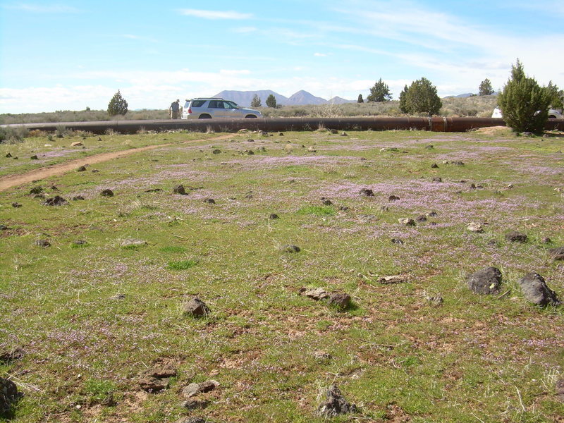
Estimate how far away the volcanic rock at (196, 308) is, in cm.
561.3
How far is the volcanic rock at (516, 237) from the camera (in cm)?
820.3
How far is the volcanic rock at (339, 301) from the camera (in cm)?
589.1
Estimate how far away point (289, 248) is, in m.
8.03
